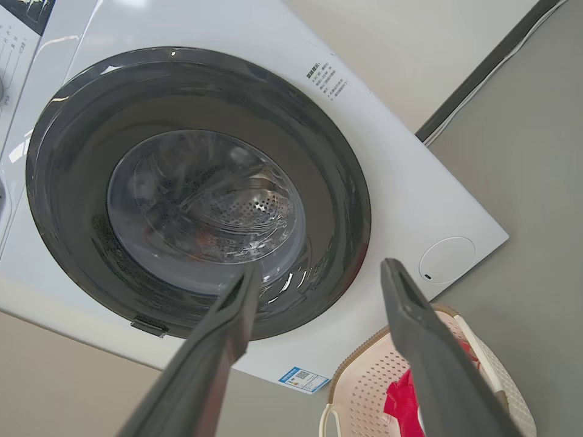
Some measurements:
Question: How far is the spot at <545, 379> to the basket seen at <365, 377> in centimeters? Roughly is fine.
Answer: 30

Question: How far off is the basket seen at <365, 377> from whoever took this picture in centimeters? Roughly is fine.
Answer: 55

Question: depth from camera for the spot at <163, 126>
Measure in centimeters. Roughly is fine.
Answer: 42

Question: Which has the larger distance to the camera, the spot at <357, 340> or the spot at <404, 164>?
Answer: spot at <357, 340>

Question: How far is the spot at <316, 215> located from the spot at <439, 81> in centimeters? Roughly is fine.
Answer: 84

